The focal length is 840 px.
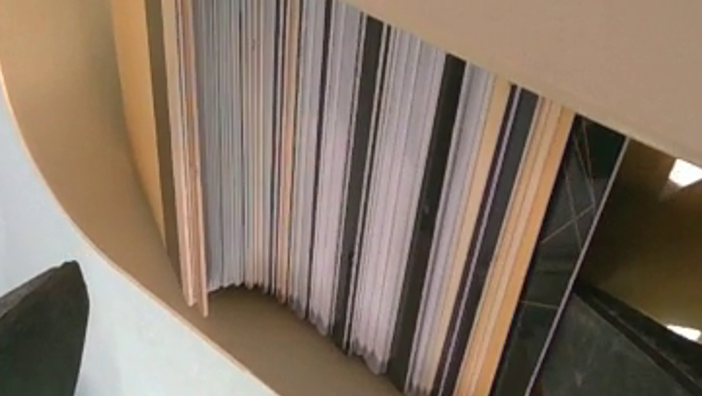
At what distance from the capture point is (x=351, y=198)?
0.495 feet

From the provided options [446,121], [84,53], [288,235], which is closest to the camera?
[446,121]

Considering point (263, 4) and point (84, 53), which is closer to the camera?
point (263, 4)

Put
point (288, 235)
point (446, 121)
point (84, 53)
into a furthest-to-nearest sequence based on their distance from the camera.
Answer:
point (84, 53) > point (288, 235) > point (446, 121)

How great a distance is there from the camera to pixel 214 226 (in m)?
0.172

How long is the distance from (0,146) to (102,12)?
0.161m

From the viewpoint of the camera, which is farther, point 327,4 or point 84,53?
point 84,53

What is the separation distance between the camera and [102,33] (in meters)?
0.203

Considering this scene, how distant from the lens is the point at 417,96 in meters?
0.128

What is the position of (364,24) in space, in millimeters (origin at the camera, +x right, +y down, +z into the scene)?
(2, -26, 127)

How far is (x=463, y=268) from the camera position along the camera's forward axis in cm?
14.2

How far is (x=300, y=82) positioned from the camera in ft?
0.469

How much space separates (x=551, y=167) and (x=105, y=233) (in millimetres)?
122

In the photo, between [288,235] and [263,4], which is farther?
[288,235]

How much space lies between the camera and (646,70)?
98 millimetres

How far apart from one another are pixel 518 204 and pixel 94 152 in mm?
122

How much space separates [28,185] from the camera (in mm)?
337

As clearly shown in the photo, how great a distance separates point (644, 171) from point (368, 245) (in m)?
0.052

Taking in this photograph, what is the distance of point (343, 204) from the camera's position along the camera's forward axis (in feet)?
0.503

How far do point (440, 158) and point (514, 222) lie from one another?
0.59 inches

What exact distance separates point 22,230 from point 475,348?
27.6 cm

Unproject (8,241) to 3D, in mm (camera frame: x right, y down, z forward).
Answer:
(-162, 21, 388)

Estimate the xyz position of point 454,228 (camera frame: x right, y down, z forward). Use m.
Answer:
(0.017, 0.005, 0.138)
